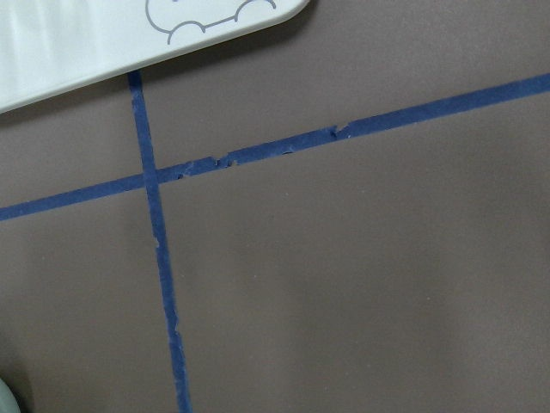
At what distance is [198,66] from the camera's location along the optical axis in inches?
10.74

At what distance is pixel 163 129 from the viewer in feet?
0.911

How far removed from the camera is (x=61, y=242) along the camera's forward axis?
296 millimetres

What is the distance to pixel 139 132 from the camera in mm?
283

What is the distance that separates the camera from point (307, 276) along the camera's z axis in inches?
9.82

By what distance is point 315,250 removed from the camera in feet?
0.815

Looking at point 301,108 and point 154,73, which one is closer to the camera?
point 301,108

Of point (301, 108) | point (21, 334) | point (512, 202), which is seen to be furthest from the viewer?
point (21, 334)

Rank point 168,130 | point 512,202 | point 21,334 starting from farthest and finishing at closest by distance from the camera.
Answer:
point 21,334 > point 168,130 > point 512,202

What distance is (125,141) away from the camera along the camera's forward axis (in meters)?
0.285

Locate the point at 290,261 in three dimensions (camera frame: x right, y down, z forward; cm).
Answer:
(0.9, 3.6, 25.2)

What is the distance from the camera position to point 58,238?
29.7cm

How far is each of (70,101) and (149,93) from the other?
67mm

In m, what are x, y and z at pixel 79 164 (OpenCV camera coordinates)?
(-0.146, -0.030, 0.295)

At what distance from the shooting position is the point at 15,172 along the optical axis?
1.014 feet

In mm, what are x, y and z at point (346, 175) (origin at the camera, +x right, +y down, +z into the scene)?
(44, -18, 245)

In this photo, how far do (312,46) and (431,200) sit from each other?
0.121 m

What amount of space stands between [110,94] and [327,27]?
0.161 m

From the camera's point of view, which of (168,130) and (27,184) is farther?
(27,184)

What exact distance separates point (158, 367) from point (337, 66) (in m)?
0.232

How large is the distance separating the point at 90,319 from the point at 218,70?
0.654 ft

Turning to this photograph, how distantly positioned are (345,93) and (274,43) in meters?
0.059

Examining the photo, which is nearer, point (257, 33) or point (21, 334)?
point (257, 33)
